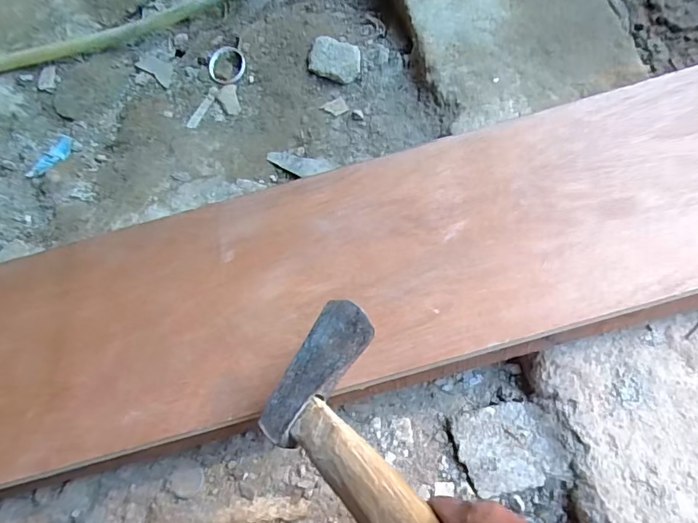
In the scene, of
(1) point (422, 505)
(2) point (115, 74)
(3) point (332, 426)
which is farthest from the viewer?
(2) point (115, 74)

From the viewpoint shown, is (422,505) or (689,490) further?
(689,490)

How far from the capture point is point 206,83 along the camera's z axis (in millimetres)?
704

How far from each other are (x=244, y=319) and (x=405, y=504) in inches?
9.31

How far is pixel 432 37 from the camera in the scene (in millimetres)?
611

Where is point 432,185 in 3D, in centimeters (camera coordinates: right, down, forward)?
(8.9, -8.0, 50.6)

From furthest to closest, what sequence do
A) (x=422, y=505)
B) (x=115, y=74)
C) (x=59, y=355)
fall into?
(x=115, y=74) > (x=59, y=355) > (x=422, y=505)

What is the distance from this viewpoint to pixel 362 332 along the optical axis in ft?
1.17

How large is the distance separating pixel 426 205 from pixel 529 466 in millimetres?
267

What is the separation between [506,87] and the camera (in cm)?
57.1

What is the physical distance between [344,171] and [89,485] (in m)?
0.42

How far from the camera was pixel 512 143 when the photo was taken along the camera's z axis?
518mm

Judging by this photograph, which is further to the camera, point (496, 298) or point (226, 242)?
point (226, 242)

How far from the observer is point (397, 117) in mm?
617

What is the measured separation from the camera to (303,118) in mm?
650

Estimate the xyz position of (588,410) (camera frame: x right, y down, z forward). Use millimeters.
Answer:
(220, 136, 436)

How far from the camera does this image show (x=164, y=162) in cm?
64.5

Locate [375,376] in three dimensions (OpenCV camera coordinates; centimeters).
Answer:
(2.3, 9.6, 40.3)

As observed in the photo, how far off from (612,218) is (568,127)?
12.5 centimetres

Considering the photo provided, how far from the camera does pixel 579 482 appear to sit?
16.70 inches

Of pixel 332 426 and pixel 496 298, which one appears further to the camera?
pixel 496 298

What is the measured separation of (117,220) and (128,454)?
30.6cm

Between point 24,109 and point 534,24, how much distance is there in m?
0.72
